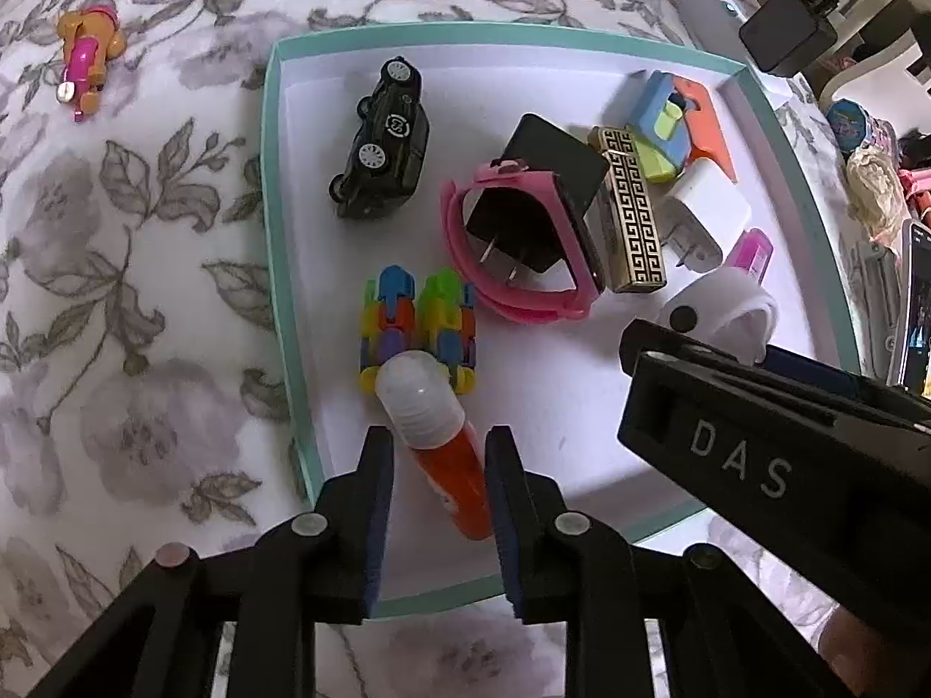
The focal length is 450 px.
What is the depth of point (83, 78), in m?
0.152
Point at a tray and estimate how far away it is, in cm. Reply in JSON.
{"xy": [553, 382], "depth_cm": 17.8}
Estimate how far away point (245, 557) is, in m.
0.069
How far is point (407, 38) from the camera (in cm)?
18.0
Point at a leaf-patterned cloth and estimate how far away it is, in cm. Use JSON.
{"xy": [68, 398], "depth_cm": 14.8}
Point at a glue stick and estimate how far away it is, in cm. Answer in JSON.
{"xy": [418, 398], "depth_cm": 11.7}
